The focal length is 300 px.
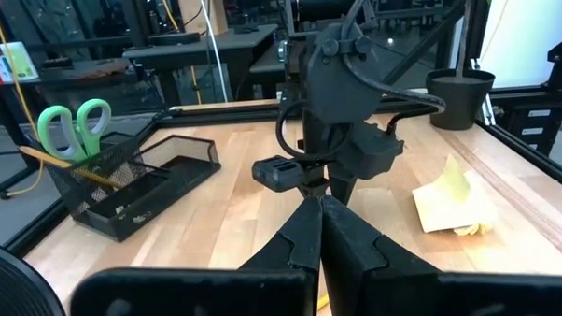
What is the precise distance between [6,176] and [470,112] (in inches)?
126.80

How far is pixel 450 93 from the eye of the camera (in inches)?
21.72

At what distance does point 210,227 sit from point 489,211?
34.2cm

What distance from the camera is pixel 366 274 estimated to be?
0.06 m

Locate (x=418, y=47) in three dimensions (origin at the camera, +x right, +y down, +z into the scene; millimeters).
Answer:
(292, -234, 628)

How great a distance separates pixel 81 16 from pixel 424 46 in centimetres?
356.5

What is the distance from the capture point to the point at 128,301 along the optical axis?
0.04 meters

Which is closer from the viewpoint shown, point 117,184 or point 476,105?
point 117,184

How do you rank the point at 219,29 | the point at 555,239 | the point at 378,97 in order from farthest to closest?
1. the point at 219,29
2. the point at 555,239
3. the point at 378,97

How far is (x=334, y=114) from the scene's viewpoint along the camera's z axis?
247mm

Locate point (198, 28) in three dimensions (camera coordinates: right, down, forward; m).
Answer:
(-0.309, -0.486, 1.139)

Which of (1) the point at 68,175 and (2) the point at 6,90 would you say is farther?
(2) the point at 6,90

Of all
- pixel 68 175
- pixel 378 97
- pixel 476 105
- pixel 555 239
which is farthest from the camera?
pixel 476 105

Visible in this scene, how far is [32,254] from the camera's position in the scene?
0.38m

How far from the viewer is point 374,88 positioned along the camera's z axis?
0.24 metres

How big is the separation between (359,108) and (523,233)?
261mm

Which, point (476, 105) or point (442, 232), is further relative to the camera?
point (476, 105)

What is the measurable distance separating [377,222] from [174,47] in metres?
0.93

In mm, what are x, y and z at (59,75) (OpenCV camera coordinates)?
(-1483, -553, 2045)

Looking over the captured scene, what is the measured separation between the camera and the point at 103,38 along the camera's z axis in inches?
123.20

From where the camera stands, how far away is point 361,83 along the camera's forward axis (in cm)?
23.8

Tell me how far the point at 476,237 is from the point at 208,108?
0.66m

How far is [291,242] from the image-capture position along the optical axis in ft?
0.23
